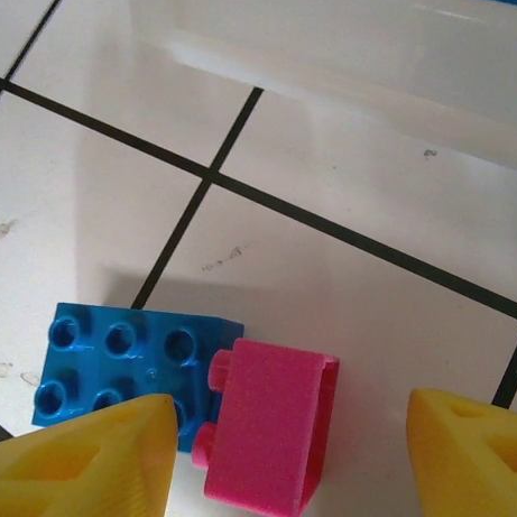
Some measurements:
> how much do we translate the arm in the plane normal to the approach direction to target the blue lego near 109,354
left by 43 millimeters, then up by 3 millimeters
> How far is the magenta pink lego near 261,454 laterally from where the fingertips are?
left by 6 millimeters
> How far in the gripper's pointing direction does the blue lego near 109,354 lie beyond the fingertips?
roughly 16 millimeters
